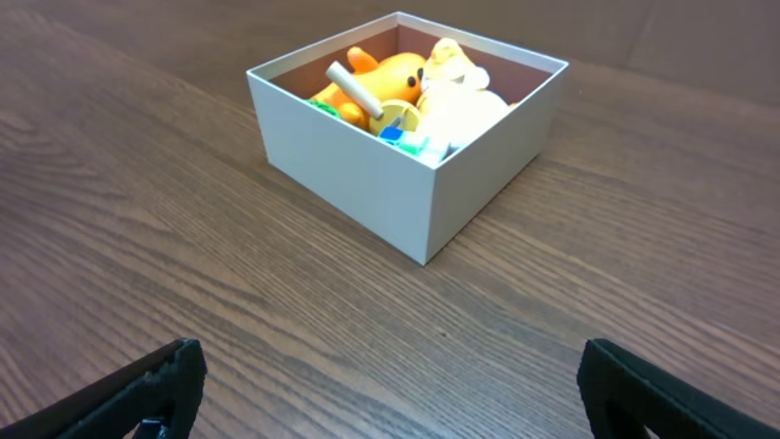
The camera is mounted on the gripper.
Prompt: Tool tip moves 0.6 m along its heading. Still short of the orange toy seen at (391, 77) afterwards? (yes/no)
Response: No.

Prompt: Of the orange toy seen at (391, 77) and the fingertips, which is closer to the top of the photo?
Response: The orange toy seen at (391, 77).

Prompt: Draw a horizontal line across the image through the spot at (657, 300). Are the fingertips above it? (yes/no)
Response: No.

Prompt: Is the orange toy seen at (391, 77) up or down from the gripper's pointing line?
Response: Up.

